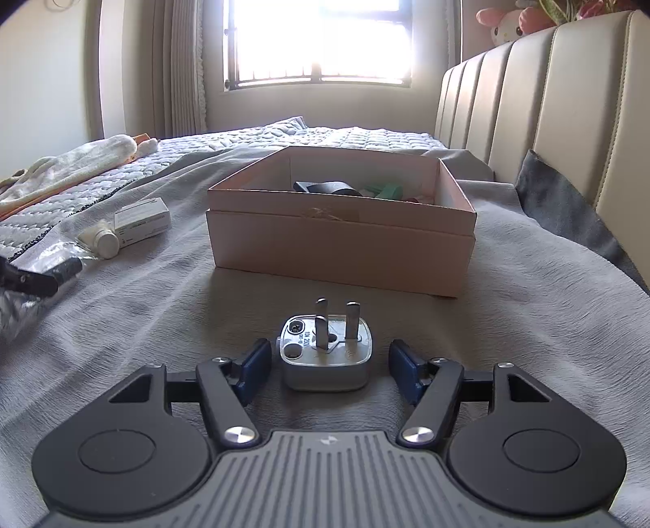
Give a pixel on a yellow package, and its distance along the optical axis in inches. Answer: Not found.
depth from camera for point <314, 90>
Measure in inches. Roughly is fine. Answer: Approximately 74 in.
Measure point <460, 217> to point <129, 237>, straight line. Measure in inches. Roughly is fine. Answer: Approximately 13 in.
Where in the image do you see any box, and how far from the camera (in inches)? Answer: <337, 248>, 8 in
